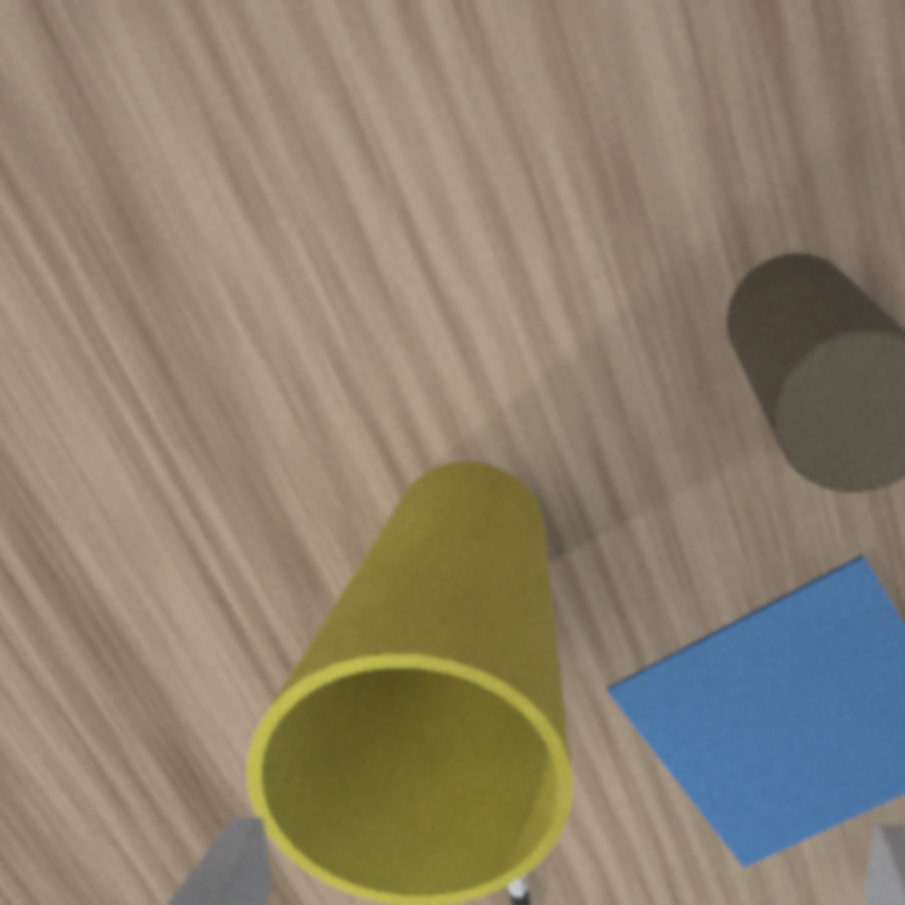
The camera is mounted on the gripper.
Prompt: Left or right: where is the point at (x=873, y=687) relative to the jaws?
Response: right

Prompt: Left or right: where is the tile located at (x=798, y=715) relative to the jaws?
Response: right

Prompt: Left or right: where is the cylinder relative to the jaws?
Response: right

Prompt: Left or right: where is the cup relative to the jaws?
Response: left

